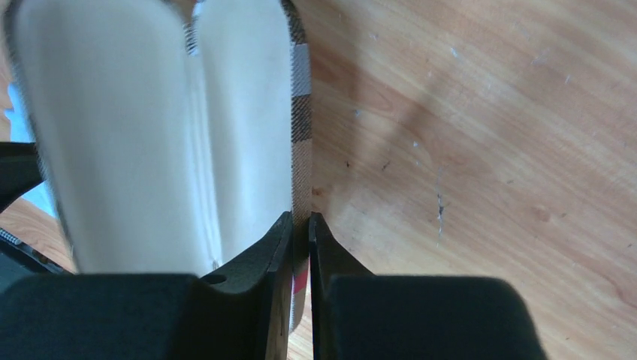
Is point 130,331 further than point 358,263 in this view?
No

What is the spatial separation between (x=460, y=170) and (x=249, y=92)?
101 millimetres

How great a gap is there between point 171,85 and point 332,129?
79mm

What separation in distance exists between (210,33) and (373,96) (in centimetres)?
7.6

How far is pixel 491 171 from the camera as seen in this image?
141mm

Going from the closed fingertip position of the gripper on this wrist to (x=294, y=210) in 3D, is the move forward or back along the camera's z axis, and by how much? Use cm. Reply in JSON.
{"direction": "back", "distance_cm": 1.9}

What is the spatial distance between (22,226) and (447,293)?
1.158ft

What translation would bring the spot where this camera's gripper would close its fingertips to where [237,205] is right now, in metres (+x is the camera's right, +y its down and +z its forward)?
(-0.036, -0.005, 0.026)

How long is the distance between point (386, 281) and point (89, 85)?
0.157 meters

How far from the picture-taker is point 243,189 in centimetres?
17.0

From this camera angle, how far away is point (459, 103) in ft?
0.437

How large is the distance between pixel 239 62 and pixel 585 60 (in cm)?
13.3

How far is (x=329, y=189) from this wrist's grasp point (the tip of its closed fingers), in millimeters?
27

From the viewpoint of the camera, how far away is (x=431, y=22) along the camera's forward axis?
124 millimetres

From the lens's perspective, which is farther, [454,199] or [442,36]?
[454,199]

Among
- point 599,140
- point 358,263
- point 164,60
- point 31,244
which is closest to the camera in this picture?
point 358,263

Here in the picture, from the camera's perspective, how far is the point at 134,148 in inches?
6.13

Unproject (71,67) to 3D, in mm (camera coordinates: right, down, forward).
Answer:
(-101, -46, 132)

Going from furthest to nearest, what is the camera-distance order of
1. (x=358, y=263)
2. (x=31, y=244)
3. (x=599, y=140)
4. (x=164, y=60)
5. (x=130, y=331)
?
1. (x=31, y=244)
2. (x=164, y=60)
3. (x=599, y=140)
4. (x=358, y=263)
5. (x=130, y=331)

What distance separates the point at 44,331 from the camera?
3.0 cm

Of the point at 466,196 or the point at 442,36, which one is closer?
the point at 442,36

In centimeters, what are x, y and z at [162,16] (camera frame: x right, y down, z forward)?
(-6.7, -7.1, 14.1)

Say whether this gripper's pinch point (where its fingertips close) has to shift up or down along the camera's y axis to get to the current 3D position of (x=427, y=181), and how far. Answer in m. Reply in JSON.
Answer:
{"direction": "up", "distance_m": 0.018}

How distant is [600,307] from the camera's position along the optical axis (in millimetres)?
153

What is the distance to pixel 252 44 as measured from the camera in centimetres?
13.4

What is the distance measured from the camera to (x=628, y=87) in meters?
0.115

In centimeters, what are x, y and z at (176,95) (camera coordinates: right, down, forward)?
(-6.7, -4.0, 15.5)
